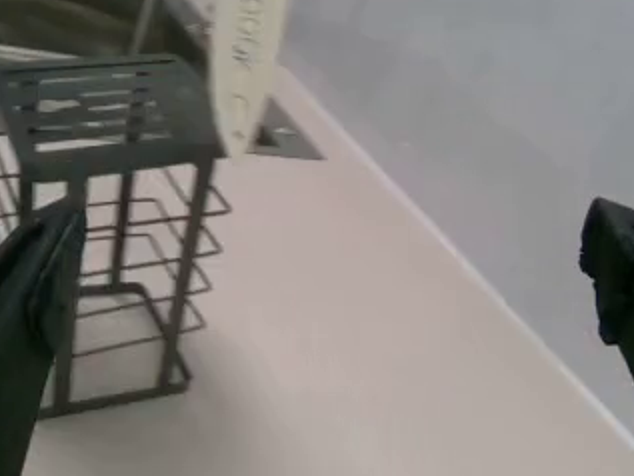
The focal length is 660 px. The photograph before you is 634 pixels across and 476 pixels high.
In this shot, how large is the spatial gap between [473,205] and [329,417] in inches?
14.45

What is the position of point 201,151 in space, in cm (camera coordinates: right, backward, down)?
(-6.5, -36.1, -4.8)

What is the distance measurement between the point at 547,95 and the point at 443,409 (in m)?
0.339

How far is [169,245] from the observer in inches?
22.48

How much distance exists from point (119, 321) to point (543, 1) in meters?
0.506

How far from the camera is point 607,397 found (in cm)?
56.4

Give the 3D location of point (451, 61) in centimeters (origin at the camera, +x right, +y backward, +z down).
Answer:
(15.7, -78.0, -20.9)

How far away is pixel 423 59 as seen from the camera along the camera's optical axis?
2.707ft

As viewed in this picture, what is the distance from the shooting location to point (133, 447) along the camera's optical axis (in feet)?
1.368

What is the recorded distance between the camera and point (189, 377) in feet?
1.526

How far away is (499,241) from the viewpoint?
716 mm

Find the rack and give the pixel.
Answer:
[107,103]

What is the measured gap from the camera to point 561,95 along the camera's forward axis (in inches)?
25.24

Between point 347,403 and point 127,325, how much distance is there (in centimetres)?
17.4

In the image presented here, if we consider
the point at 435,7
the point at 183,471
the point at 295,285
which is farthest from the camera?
the point at 435,7

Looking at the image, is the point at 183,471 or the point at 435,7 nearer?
the point at 183,471

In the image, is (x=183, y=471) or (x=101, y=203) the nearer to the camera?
(x=183, y=471)

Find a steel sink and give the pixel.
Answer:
[57,13]

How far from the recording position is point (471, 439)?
0.488 metres
